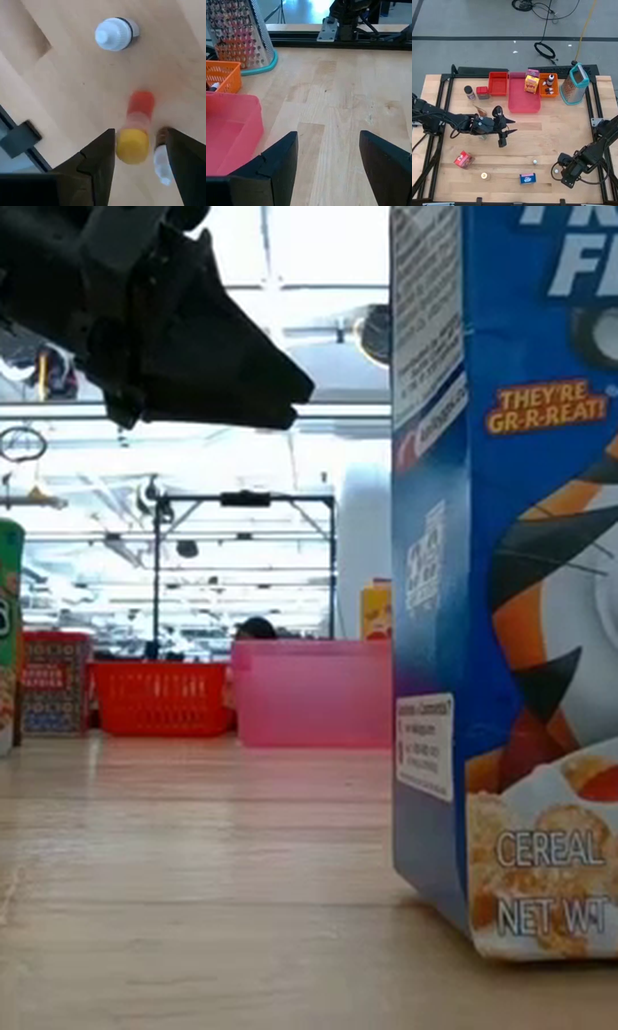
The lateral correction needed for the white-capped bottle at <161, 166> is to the right.
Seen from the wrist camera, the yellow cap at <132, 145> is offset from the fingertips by 0.5 centimetres to the left.
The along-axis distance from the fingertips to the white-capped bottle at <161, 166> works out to 0.6 centimetres.
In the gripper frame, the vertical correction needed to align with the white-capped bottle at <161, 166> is 2.7 centimetres down.
